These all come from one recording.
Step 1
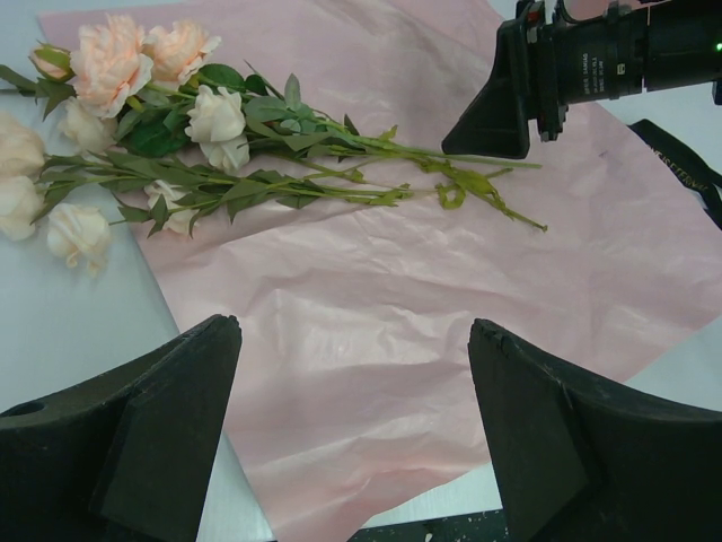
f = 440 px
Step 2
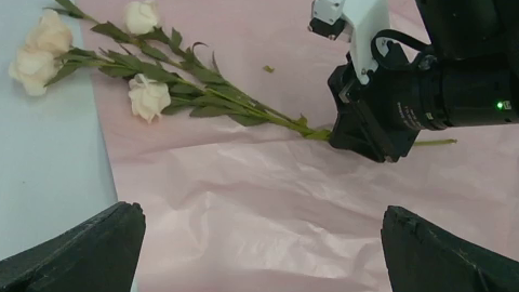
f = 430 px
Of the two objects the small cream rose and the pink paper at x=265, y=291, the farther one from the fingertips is the small cream rose.
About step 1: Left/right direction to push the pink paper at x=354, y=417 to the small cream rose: left.
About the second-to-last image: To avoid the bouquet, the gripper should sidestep right.
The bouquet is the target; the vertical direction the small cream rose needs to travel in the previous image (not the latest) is up.
